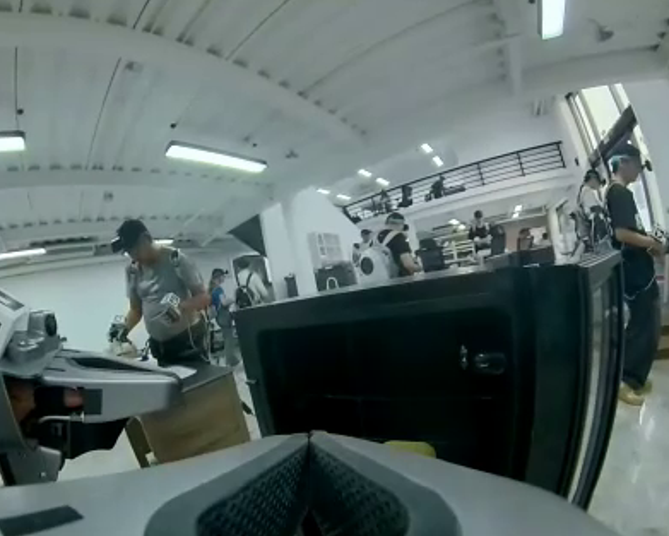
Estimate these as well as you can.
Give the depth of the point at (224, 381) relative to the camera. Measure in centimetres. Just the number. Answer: 105.3
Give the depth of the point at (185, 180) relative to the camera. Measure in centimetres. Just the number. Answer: 323.0
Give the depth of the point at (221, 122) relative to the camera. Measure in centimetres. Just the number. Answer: 239.7
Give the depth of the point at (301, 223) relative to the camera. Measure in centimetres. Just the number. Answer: 434.6
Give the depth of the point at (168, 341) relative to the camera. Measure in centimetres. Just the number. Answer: 131.8
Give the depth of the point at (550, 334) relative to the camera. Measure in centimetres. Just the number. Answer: 17.1
